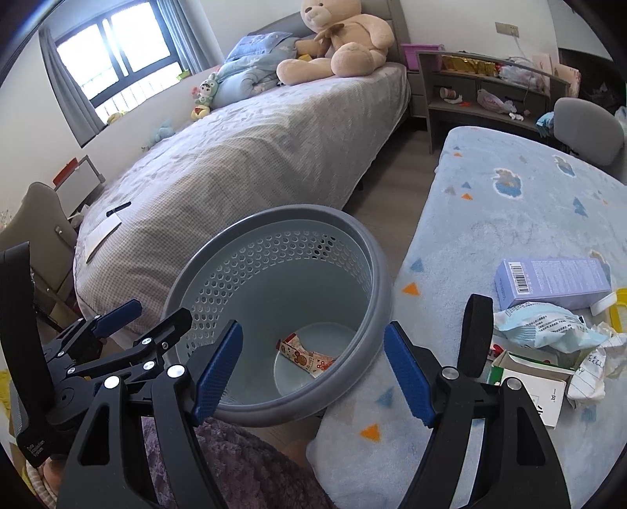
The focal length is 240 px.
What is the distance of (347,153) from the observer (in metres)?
0.812

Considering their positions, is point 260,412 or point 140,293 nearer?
point 260,412

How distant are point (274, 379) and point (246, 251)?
25.1cm

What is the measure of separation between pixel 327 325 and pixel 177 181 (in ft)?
1.429

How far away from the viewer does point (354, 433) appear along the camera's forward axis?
148 mm

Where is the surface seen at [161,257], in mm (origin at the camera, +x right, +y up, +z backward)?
(-305, 10, -412)

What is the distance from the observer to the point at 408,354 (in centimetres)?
8.7

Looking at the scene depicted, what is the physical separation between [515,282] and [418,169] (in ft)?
3.648

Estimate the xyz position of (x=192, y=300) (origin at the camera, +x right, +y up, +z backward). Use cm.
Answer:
(-16.5, -5.1, -29.6)

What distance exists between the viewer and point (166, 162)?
0.620 metres

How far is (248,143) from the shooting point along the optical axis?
1.676 feet

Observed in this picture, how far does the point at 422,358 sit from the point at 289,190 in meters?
0.612

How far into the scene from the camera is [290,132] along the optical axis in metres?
0.583

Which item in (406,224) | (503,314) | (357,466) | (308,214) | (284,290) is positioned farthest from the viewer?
(406,224)

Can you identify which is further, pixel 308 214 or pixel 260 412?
pixel 308 214

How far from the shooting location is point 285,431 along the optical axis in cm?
50.6

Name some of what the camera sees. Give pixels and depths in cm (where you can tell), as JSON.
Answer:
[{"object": "purple box", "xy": [553, 282]}, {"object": "grey perforated trash basket", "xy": [274, 213], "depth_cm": 31.9}, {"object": "printed snack wrapper", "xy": [306, 356], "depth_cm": 40.4}, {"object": "crumpled pale-blue packet", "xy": [545, 325]}, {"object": "white carton", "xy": [529, 380]}]

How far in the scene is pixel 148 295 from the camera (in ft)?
1.288
